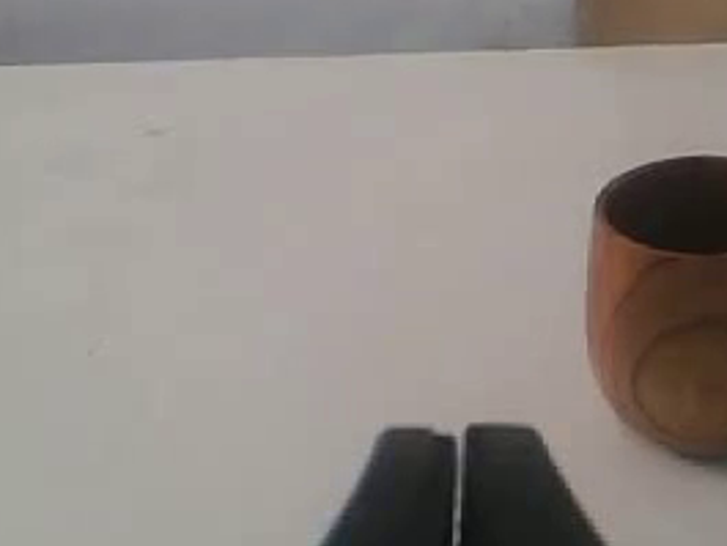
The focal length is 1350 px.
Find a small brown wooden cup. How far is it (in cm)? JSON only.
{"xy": [703, 283], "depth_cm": 38.7}
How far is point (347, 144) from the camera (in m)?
0.665
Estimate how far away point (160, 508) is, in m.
0.423
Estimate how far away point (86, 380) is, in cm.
49.2
